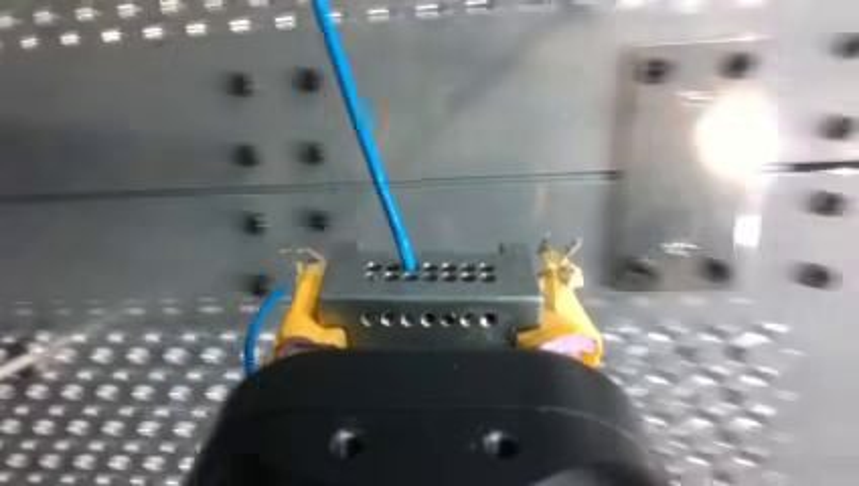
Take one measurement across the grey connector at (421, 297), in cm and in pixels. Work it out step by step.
Actual size ~ 4.2 cm
Endpoints: (322, 302), (539, 293)
Size in the image = sqrt((539 - 322)**2 + (302 - 293)**2) = 217 px
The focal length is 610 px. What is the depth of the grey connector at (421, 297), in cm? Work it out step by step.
Distance = focal length * actual size / size in the image = 610 * 4.2 / 217 = 11.8 cm
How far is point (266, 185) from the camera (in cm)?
29.4
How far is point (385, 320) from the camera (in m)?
0.12
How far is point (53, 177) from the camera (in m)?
0.31
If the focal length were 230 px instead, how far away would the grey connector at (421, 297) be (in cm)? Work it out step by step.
Distance = focal length * actual size / size in the image = 230 * 4.2 / 217 = 4.5 cm
